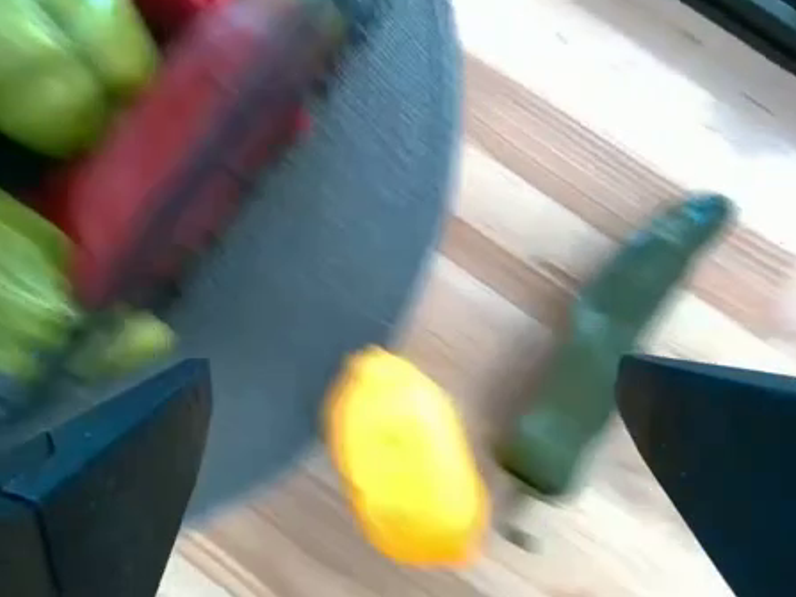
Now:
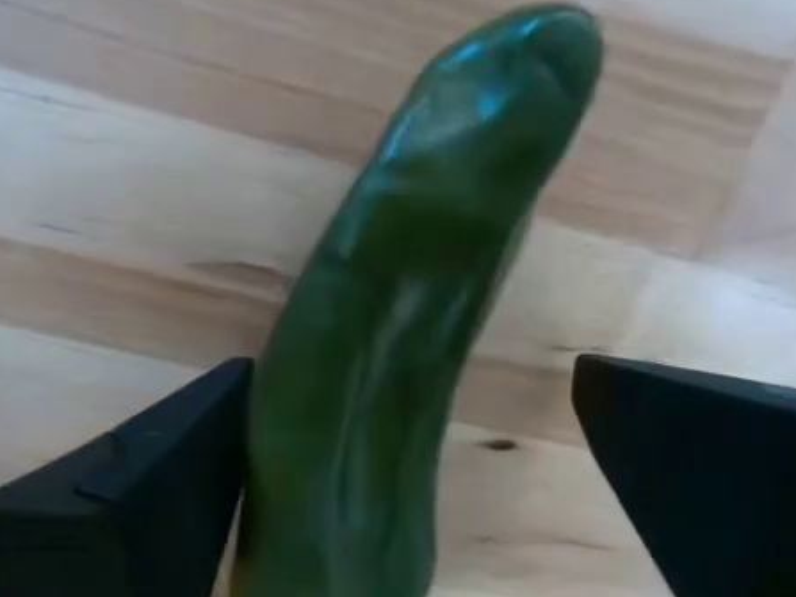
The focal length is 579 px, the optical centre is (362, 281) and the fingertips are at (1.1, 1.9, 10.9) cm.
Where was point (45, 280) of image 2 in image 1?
[478, 249]
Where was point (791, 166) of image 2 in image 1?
out of view
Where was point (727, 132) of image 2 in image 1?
[772, 279]
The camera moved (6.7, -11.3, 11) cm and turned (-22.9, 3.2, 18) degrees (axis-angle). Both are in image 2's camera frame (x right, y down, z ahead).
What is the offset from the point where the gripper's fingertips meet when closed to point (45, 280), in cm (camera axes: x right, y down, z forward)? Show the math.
Match in image 1: (478, 249)
Lens distortion: small
Corrected for the turn = (478, 249) rotated by (22.9, -3.2, -18) degrees = (400, -32)
Disparity in x = 400 - 45 = 355 px
Pixels from centre = 400 - 362 = 38 px
Depth = (focal length * move right - pixels from centre * move ahead) / disparity = (579 * 6.7 - 38 * 11) / 355 = (3879.3 - 418) / 355 = 3461.3 / 355 = 9.8 cm
Right of the camera = (x - centre x) * depth / focal length = (45 - 362) * 9.8 / 579 = -5.4 cm
Down from the camera = (y - centre y) * depth / focal length = (280 - 281) * 9.8 / 579 = 0.0 cm
From the fingertips = (right, down, depth) - fingertips = (-5.4, 0.0, 9.8) - (1.1, 1.9, 10.9) = (-6.5, -1.9, -1.1) cm
Between the fingers? no
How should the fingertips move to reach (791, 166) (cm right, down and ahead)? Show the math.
Match in image 1: out of view, so can't triangulate
Depth by eye ≈ 10.6 cm
Right of the camera = (x - centre x) * depth / focal length = (791 - 362) * 10.6 / 579 = 7.9 cm
Down from the camera = (y - centre y) * depth / focal length = (166 - 281) * 10.6 / 579 = -2.1 cm
From the fingertips = (right, down, depth) - fingertips = (7.9, -2.1, 10.6) - (1.1, 1.9, 10.9) = (6.8, -4.0, -0.3) cm
Between the fingers? no
